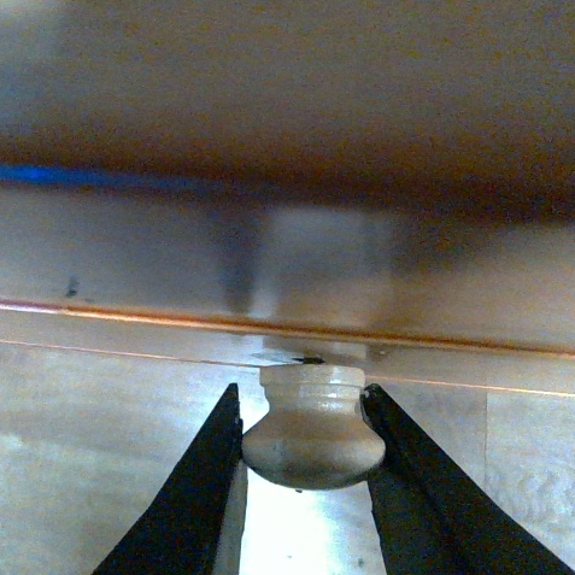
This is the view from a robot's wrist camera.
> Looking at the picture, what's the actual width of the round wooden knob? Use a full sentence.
The breadth of the round wooden knob is about 0.8 inches.
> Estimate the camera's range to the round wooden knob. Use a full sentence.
The round wooden knob has a depth from the camera of 3.2 inches.
